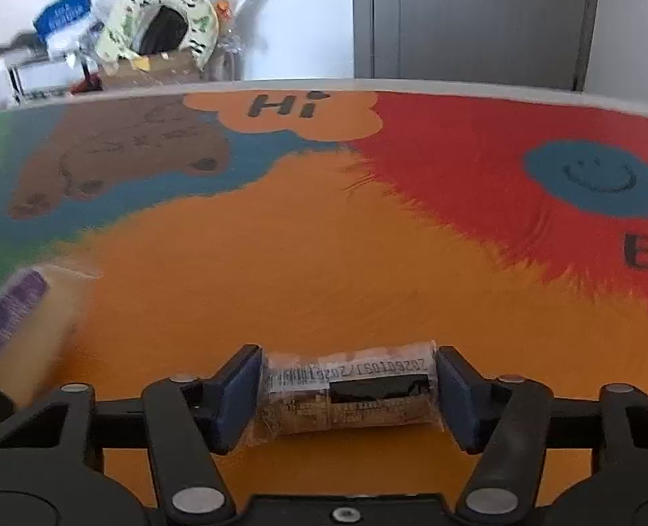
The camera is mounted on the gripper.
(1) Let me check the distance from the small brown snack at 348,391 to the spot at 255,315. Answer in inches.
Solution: 3
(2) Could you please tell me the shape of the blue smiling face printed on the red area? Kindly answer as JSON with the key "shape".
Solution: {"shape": "oval"}
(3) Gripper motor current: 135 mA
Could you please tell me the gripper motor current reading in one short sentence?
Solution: The gripper motor current is 135 mA.
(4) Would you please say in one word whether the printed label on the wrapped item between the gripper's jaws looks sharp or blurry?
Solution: Sharp
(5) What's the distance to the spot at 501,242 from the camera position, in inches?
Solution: 9
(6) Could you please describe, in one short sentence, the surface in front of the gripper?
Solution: It is a colourful surface printed with cartoon pictures on a mostly orange background.
